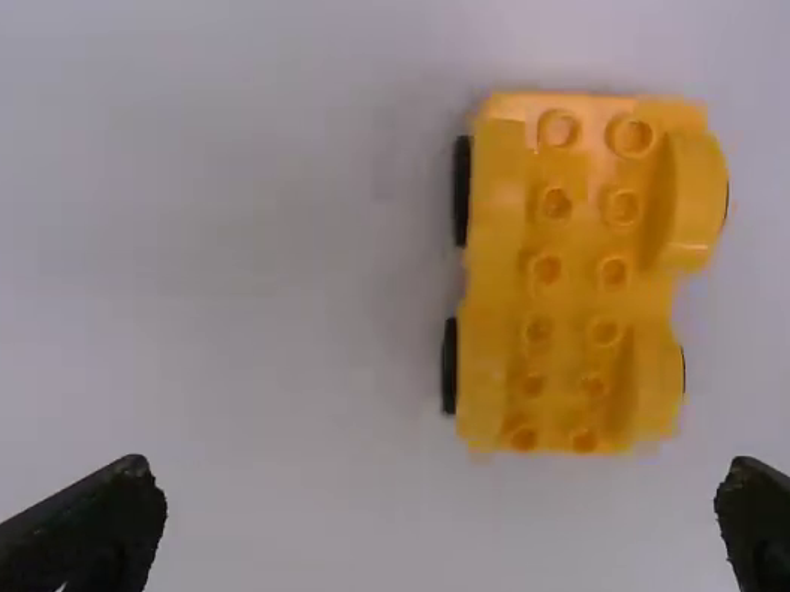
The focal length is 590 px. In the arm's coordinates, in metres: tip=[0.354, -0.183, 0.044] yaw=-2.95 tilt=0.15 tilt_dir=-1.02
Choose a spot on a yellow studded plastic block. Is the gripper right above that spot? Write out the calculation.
Yellow studded plastic block: pixel (602, 192)
Going straight down, the gripper lands at: (446, 356)
Offset right in the picture ~ 0.034 m
Offset up in the picture ~ 0.040 m
Picture right, in the arm's axes = (cos(yaw), sin(yaw)) = (cos(-2.95), sin(-2.95)) = (-0.982, -0.190)
Picture up, in the arm's axes = (-sin(yaw), cos(yaw)) = (0.190, -0.982)
Move = offset right * picture right + offset up * picture up = 0.034 * (-0.982, -0.190) + 0.040 * (0.190, -0.982) = (-0.026, -0.046) m
Target = tip + move = (0.354, -0.183) + (-0.026, -0.046) = (0.328, -0.229) m
Distance to move = sqrt((-0.026)**2 + (-0.046)**2) = 0.053 m
Lined up (within 0.02 m)? 0.053 >= 0.02, so no
